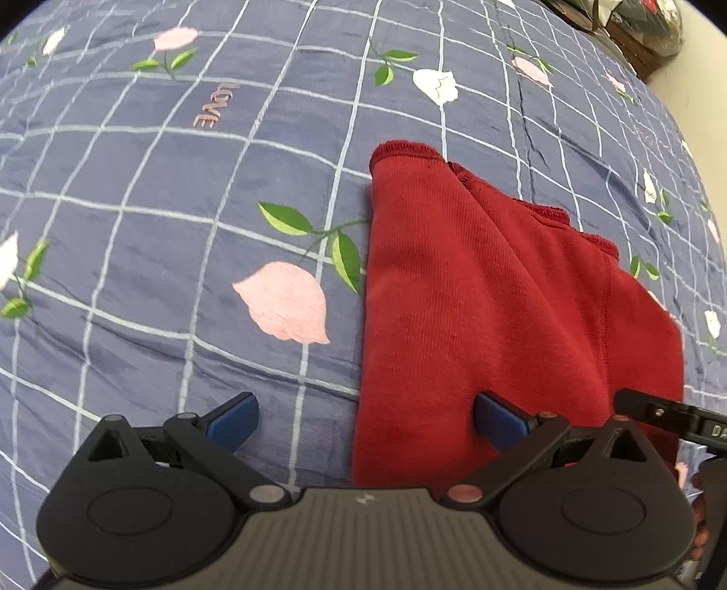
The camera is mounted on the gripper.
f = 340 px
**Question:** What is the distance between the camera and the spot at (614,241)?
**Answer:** Around 9.8 inches.

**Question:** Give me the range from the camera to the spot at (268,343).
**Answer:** Somewhere near 6.9 inches.

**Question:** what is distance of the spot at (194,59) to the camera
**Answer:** Approximately 8.0 inches.

